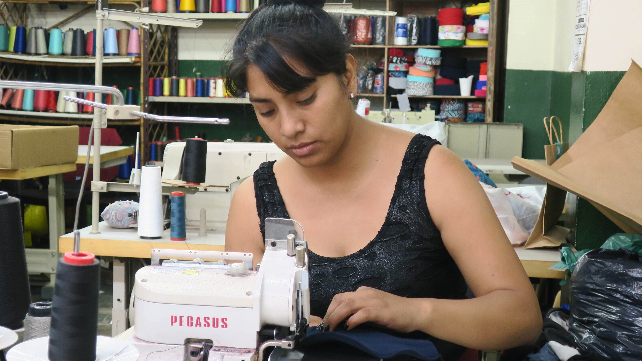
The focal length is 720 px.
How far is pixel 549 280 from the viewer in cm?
282

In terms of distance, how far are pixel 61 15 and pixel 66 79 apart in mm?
607

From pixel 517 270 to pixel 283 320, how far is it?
1.75 ft

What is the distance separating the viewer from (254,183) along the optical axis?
5.18 ft

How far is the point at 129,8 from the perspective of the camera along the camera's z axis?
6819mm

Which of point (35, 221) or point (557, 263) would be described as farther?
point (35, 221)

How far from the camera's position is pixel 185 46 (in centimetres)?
697

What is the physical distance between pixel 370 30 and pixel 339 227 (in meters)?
4.73

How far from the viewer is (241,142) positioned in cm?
266

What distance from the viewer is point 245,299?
98 centimetres

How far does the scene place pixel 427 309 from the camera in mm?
1177

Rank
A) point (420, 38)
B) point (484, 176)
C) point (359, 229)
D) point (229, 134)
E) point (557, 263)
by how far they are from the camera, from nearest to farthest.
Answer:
point (359, 229)
point (557, 263)
point (484, 176)
point (420, 38)
point (229, 134)

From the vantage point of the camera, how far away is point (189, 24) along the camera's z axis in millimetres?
2659

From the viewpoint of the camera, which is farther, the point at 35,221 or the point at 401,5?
the point at 401,5

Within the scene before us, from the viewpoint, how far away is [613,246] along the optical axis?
1.99 metres

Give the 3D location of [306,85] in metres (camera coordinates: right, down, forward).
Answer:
(-0.03, -0.17, 1.29)

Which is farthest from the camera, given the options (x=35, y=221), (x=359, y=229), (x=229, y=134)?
(x=229, y=134)

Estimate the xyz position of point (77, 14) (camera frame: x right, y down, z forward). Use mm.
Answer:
(-2311, -1574, 7083)

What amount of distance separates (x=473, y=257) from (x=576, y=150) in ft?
3.28

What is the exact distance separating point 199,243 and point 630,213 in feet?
4.44

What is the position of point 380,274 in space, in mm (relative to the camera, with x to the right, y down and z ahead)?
(114, 181, 1386)

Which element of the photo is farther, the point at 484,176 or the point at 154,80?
the point at 154,80

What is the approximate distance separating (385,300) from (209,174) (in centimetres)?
152
